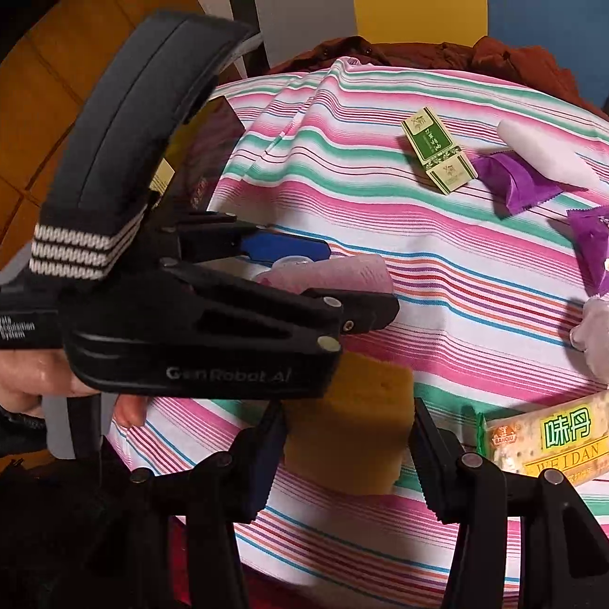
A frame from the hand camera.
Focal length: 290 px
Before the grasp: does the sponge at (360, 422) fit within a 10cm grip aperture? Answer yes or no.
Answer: yes
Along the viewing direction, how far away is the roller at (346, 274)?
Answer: roughly 135mm
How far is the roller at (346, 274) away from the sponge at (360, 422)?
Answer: roughly 69mm
